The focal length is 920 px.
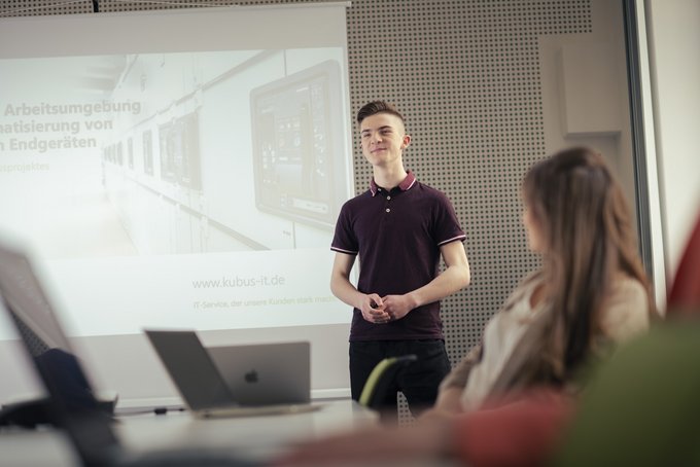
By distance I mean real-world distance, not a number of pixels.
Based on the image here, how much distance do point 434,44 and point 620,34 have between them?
1.08 m

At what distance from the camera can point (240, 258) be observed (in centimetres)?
499

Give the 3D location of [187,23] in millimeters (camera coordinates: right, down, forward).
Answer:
(-905, -1175, 5113)

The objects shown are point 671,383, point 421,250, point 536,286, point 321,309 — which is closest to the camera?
point 671,383

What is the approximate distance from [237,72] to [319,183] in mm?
772

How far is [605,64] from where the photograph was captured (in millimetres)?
5250

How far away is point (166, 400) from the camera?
4.91 metres

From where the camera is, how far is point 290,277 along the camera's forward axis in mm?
4957

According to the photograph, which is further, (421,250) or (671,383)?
(421,250)

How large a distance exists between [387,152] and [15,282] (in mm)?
2716

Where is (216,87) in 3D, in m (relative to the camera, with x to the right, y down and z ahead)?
(-0.74, -0.81, 5.10)

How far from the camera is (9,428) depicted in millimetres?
2193

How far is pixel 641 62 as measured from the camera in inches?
201

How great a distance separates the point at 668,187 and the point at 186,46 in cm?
279

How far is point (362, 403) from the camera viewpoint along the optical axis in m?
2.57

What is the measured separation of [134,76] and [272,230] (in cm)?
116

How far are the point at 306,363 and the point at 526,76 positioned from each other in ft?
10.5

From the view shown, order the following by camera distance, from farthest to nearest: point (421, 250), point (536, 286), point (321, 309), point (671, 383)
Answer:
point (321, 309), point (421, 250), point (536, 286), point (671, 383)

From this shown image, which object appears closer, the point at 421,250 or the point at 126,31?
the point at 421,250

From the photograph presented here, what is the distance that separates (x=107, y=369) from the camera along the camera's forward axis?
16.2ft

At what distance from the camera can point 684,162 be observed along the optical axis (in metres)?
5.08

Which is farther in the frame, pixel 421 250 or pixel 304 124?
pixel 304 124

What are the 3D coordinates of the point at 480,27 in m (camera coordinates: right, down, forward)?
(0.74, -1.18, 5.24)
